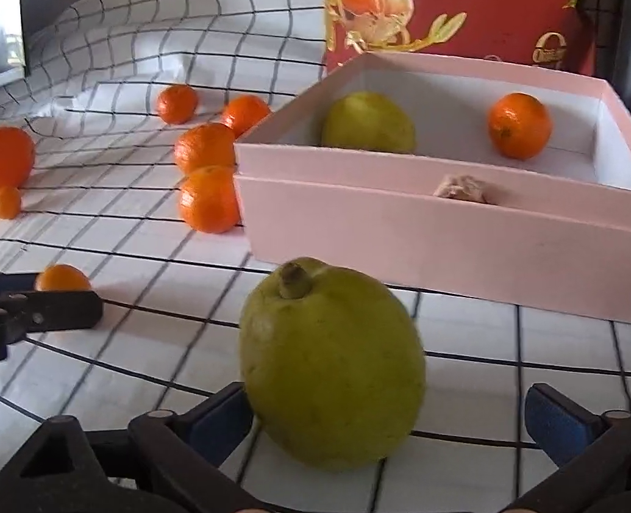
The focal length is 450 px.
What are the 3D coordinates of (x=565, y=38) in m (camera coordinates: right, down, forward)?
(0.182, -0.170, 0.279)

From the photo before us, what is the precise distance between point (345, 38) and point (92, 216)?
0.27 metres

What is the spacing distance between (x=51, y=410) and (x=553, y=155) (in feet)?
1.21

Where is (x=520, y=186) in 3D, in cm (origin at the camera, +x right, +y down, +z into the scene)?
(8.0, -2.9, 16.6)

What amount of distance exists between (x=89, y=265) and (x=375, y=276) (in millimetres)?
181

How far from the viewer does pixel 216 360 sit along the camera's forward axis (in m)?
0.20

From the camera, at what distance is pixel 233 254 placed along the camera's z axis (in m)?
0.26

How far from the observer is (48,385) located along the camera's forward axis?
0.627 feet

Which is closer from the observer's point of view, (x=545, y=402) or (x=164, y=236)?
(x=545, y=402)

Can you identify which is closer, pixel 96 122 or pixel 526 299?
pixel 526 299

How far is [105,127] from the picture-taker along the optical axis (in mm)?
490

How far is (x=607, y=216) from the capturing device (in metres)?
0.15

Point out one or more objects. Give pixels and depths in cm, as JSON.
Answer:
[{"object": "kumquat", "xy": [63, 279], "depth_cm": 20.7}, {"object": "green pear", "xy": [331, 366], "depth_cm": 10.0}, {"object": "mandarin", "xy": [520, 125], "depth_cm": 29.2}]

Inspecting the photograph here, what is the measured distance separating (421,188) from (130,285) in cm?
16.8

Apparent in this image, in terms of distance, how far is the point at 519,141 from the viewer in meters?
0.30

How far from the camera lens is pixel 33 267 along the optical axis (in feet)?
0.90

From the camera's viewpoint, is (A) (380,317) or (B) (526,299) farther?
(B) (526,299)

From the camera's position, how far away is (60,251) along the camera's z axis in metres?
0.29
